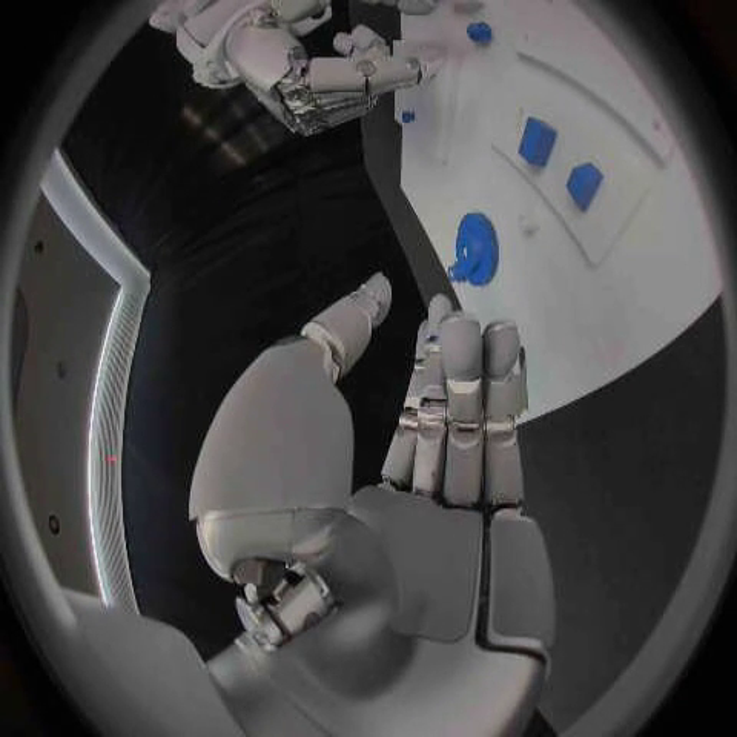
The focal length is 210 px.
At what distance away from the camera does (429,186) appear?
24.4 cm

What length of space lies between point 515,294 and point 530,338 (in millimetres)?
34

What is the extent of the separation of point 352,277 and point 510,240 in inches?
29.77

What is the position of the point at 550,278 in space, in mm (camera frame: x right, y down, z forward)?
(129, -53, 110)

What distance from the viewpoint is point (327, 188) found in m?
1.05

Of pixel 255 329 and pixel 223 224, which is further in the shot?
pixel 223 224

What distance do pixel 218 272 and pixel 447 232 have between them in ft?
4.16

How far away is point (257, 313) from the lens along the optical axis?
828 mm

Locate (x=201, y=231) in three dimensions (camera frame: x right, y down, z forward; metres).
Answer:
(-1.272, -0.836, 1.115)

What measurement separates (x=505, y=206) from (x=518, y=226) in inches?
0.72

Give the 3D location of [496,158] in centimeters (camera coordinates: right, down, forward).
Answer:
(10.3, -13.9, 11.8)

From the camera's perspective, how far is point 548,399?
0.14 metres

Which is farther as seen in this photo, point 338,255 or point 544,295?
point 338,255

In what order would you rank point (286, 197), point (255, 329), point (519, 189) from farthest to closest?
point (286, 197) > point (255, 329) > point (519, 189)

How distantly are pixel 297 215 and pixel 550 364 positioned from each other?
125.1cm

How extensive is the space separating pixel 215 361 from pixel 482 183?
40.95 inches

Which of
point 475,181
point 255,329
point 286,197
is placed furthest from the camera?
point 286,197

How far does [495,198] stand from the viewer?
0.14 m

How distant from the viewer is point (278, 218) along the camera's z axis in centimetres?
102.1

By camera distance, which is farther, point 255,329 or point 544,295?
point 255,329

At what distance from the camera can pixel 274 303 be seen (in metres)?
0.83

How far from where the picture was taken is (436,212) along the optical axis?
25.0 cm

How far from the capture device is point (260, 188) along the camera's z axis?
1.10 m
